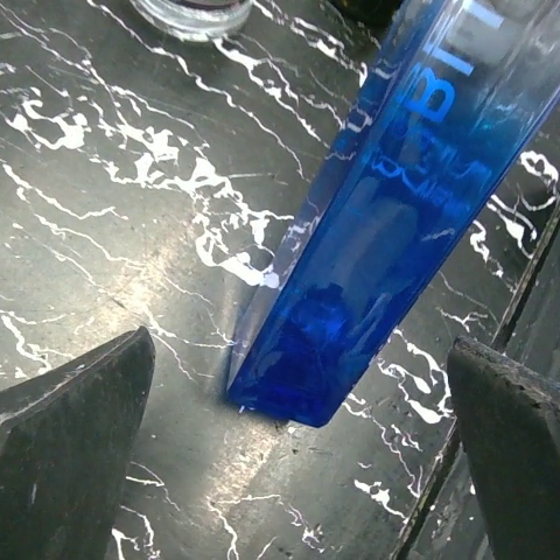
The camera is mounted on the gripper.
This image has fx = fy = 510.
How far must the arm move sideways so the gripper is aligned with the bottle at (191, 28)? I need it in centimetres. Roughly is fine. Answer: 8 left
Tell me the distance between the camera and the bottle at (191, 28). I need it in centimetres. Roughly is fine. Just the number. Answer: 34
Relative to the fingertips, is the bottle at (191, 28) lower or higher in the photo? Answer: higher
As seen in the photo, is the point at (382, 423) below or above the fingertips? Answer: below
